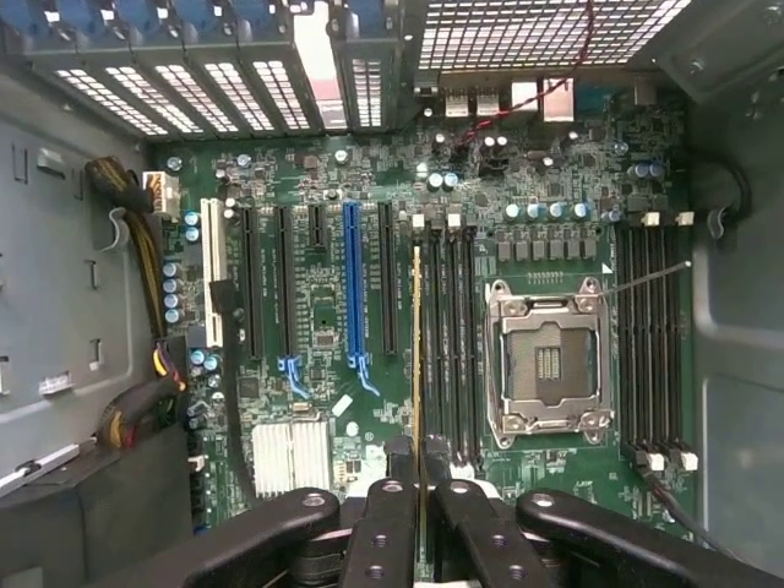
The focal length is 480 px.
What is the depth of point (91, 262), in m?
0.233
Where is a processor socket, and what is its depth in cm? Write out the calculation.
Pixel: (548, 363)
Endpoints: (544, 296), (550, 432)
Apparent size = √((550 − 544)² + (432 − 296)²) = 136 px
Physical size ≈ 8.3 cm
Depth = focal length × physical size ÷ apparent size = 480 × 8.3 ÷ 136 = 29.3 cm
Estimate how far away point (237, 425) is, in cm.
29.0
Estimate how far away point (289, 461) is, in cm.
28.9
